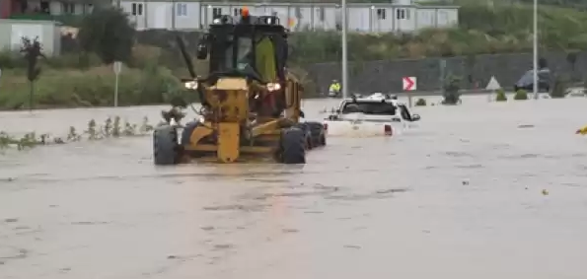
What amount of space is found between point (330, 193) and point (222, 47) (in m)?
7.35

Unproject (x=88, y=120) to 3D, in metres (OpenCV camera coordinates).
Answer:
(-7.80, -0.71, 51.10)

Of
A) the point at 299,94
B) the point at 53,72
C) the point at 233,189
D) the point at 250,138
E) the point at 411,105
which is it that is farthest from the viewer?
the point at 53,72

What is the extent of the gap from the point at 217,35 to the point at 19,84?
142ft

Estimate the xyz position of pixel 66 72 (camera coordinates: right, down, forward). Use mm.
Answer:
(-13017, -3849, 77057)

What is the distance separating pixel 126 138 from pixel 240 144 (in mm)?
13693

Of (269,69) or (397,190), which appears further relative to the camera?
(269,69)

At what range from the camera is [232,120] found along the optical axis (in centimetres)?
2469

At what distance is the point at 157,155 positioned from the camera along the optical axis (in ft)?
84.6

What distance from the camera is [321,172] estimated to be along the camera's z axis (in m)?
24.7

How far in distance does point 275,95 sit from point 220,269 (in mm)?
15155

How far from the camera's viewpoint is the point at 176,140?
25693mm

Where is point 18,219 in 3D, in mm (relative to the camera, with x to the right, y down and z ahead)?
(-3544, 1029, 17313)

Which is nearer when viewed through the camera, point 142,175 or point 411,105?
point 142,175

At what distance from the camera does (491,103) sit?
67.7 m

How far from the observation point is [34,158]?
3020 cm

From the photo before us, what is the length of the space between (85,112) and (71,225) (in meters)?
42.5

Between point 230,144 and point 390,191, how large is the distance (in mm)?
4776

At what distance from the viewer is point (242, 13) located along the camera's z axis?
26732 mm

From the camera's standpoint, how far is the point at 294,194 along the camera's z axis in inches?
796

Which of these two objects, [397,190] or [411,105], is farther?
[411,105]

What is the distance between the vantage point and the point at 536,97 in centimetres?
6984

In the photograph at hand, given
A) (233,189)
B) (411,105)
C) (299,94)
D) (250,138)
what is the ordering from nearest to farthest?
(233,189) → (250,138) → (299,94) → (411,105)
